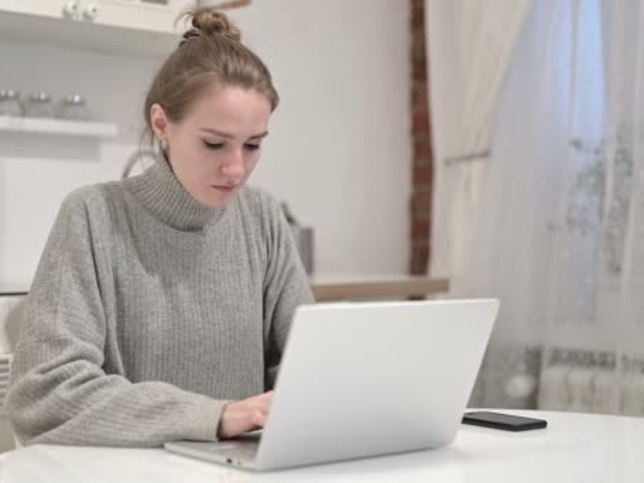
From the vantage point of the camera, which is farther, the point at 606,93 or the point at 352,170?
the point at 352,170

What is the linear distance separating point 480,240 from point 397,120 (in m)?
0.79

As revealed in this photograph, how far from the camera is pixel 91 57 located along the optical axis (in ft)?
10.2

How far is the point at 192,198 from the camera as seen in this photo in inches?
68.6

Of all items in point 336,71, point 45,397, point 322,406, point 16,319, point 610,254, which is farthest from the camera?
point 336,71

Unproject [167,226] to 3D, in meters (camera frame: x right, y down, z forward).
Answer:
(-0.25, -0.02, 1.75)

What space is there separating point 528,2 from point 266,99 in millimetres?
1790

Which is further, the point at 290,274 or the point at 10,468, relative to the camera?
the point at 290,274

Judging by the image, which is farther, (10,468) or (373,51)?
(373,51)

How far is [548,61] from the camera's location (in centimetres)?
309

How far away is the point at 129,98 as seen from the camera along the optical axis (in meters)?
3.19

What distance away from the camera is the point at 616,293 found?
2.85m

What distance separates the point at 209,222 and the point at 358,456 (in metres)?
0.63

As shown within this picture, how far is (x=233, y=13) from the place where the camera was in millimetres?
3428

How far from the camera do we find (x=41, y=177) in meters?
3.01

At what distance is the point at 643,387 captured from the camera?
109 inches

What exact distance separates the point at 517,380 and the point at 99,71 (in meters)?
1.49

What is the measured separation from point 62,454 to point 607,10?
2.13m

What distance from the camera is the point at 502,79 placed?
10.8 feet

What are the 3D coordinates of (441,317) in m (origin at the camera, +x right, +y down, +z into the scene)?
(0.13, 0.09, 1.23)

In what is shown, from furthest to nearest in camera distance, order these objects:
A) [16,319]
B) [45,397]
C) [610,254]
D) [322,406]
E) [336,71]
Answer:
1. [336,71]
2. [610,254]
3. [16,319]
4. [45,397]
5. [322,406]

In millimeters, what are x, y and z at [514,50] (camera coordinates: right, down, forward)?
(577, -573, 3262)

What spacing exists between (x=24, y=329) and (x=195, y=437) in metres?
0.33
